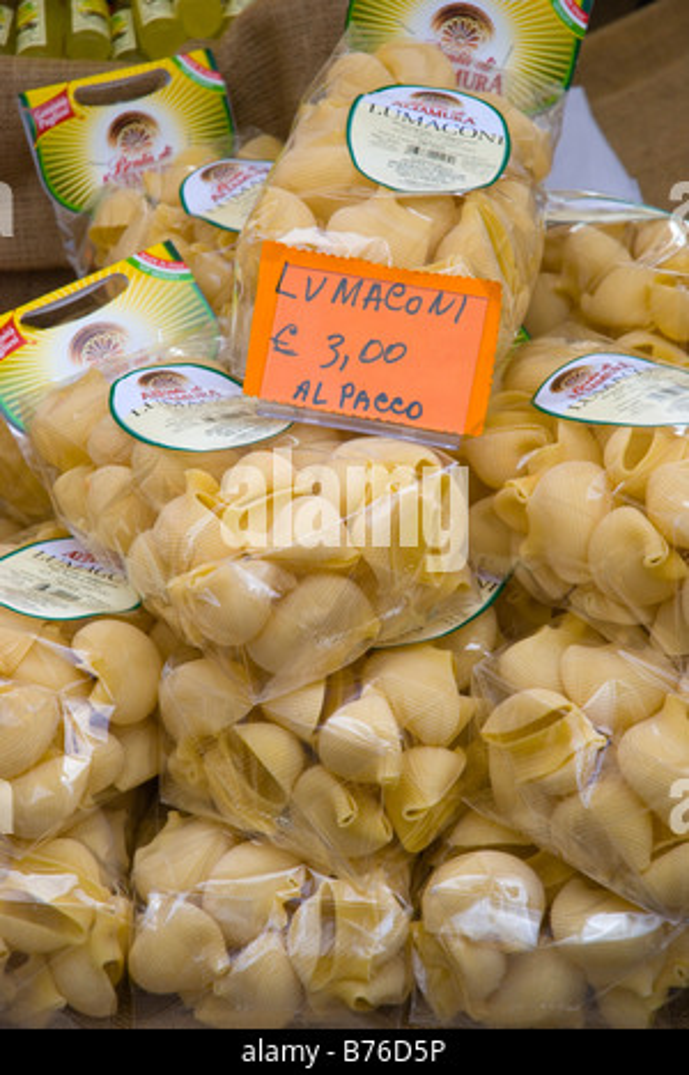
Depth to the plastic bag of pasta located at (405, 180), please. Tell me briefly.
The camera is 756 millimeters from the plastic bag of pasta located at (405, 180).

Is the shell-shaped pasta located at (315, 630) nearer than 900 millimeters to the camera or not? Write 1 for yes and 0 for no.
1

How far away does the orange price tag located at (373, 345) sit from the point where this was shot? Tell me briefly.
The orange price tag located at (373, 345) sits about 721 millimeters away.

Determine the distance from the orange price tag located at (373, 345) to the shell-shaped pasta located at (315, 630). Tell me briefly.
Straight line: 128 millimeters.

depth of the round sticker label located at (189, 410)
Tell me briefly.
737 millimeters or so.

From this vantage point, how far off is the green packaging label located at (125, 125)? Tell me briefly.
The green packaging label located at (125, 125) sits about 910 millimeters away.

